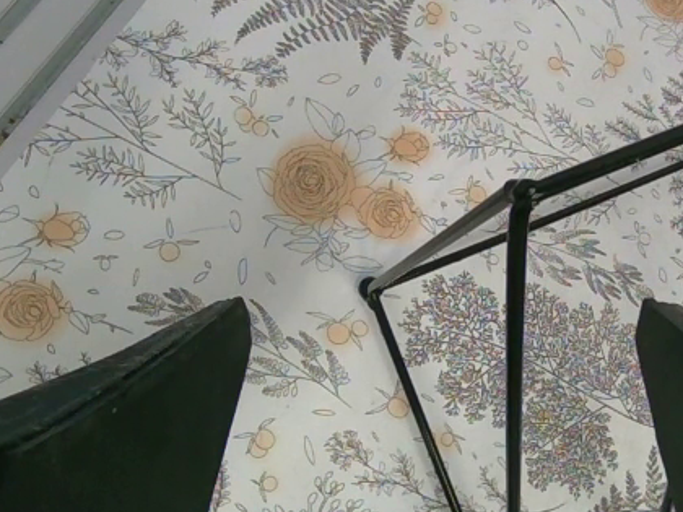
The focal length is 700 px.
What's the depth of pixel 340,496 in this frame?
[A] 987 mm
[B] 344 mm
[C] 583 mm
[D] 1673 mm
B
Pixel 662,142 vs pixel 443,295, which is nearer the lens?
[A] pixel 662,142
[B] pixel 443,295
A
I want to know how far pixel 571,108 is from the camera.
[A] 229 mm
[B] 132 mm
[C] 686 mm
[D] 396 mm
D
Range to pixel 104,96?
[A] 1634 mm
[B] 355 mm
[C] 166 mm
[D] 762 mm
B
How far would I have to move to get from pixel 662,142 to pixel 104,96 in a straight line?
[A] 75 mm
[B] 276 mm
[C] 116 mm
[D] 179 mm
B
